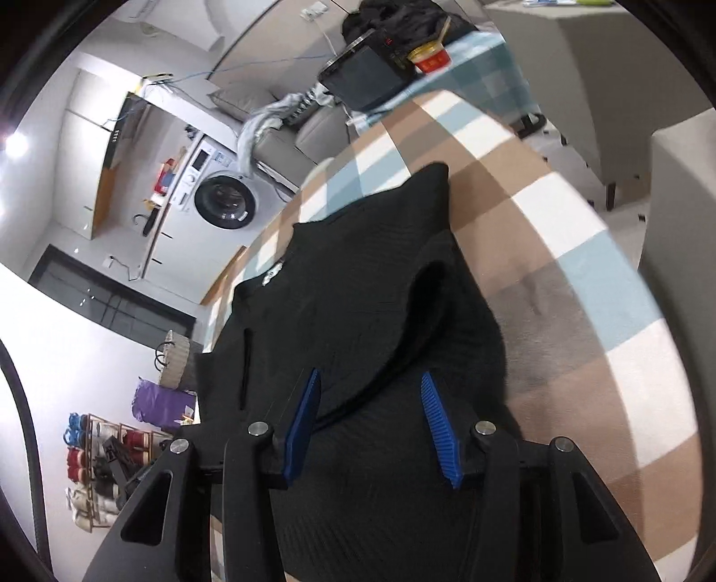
Is it the checked cloth located at (559, 233) or the washing machine located at (226, 202) that's closer to the camera?
A) the washing machine
B) the checked cloth
Answer:
B
So how far is the washing machine located at (226, 202) from the point at (296, 430)?
A) 101.1 cm
B) 48.4 cm
C) 211.4 cm
Answer:
C
Determine the distance from the checked cloth located at (559, 233) to the point at (556, 375).
A) 15.6 cm
B) 28.6 cm
C) 4.7 cm
D) 8.5 cm
Answer:
D
Which sits in front relative to the camera, the point at (512, 353) or the point at (296, 430)?
A) the point at (296, 430)
B) the point at (512, 353)
Answer:
A
Report the point-to-point distance between the point at (512, 353) and the point at (521, 280).
A) 18.1 cm
B) 4.4 cm
C) 11.3 cm
D) 7.0 cm
Answer:
B
How much deeper does the point at (408, 127) sit in the image than the point at (521, 280)?
A) 7.2 cm
B) 28.4 cm
C) 11.3 cm
D) 17.9 cm
Answer:
D
Estimate the distance between the camera and the point at (556, 375).
A) 11.1 cm
B) 24.3 cm
C) 5.1 cm
Answer:
A
